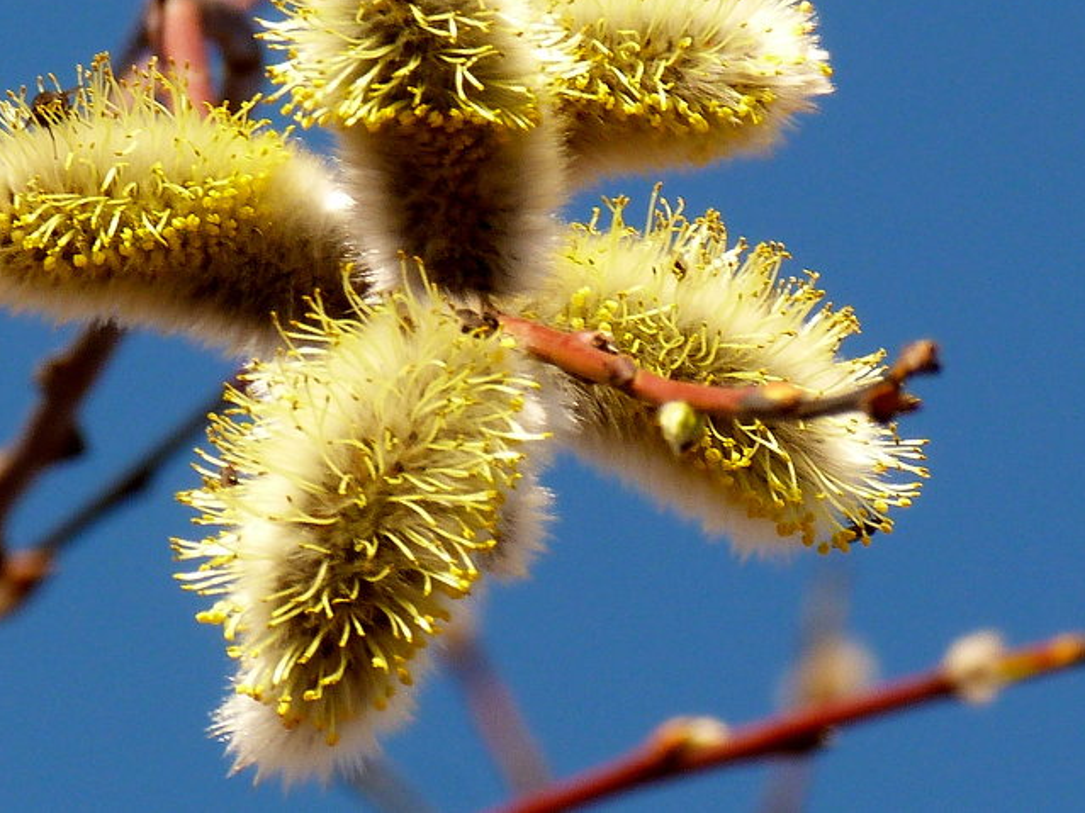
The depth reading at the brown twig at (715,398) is 16.6 centimetres.
